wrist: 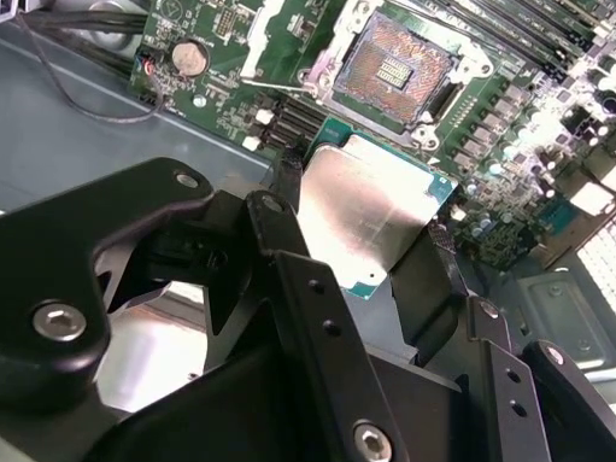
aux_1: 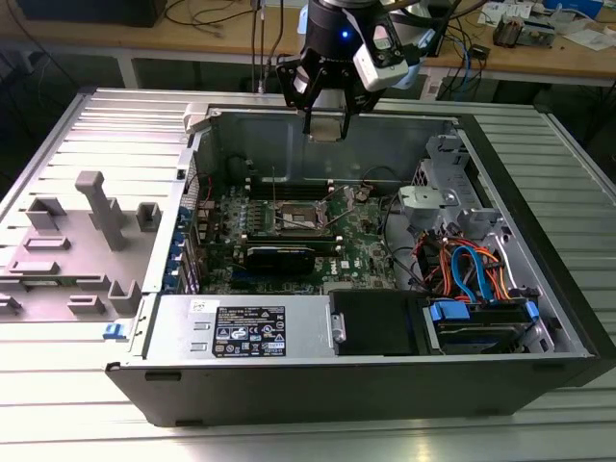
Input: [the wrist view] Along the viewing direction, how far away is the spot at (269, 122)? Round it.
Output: 30 centimetres
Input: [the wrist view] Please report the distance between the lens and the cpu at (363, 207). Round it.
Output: 15 centimetres
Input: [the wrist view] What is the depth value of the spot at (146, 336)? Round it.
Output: 43 centimetres
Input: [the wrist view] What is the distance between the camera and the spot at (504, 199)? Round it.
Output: 34 centimetres
